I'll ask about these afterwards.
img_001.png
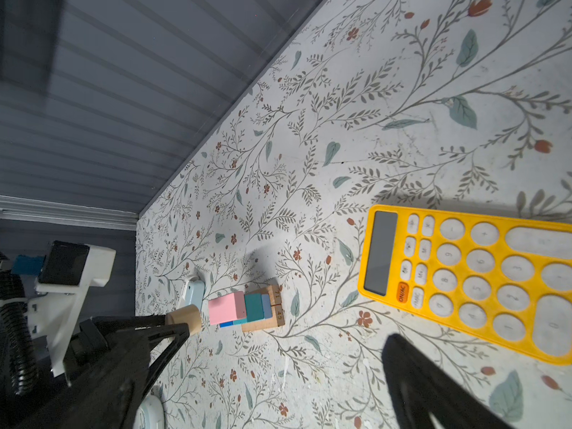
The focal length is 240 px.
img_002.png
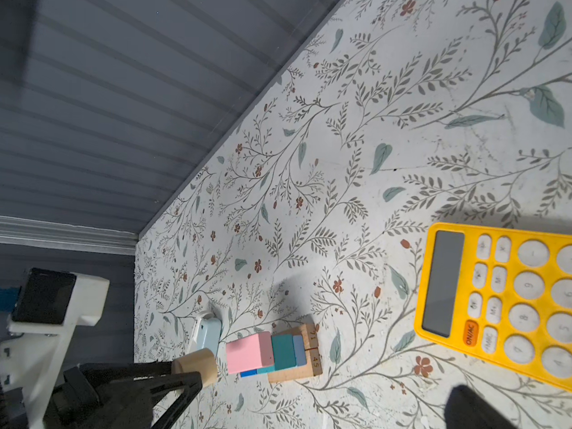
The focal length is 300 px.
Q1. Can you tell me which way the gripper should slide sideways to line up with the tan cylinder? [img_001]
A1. left

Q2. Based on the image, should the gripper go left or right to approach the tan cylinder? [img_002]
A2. left

